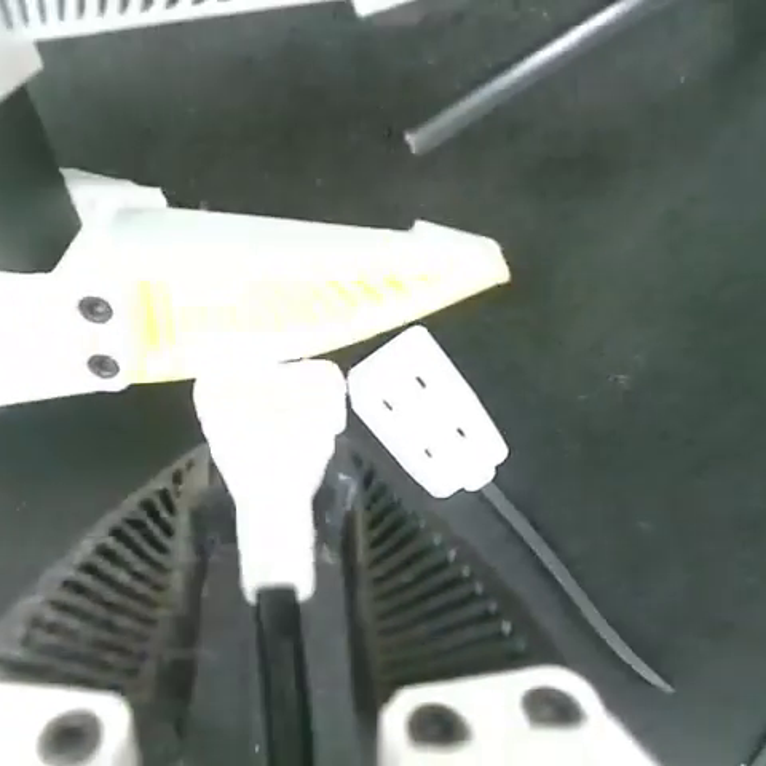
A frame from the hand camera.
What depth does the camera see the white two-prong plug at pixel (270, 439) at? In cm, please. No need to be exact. Roughly 12 centimetres.
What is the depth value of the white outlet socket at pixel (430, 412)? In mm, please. It's 217 millimetres away.
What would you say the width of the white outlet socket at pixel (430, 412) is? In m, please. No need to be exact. 0.03 metres wide.
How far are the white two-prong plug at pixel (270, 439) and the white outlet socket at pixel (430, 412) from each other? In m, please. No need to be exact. Just about 0.11 metres.
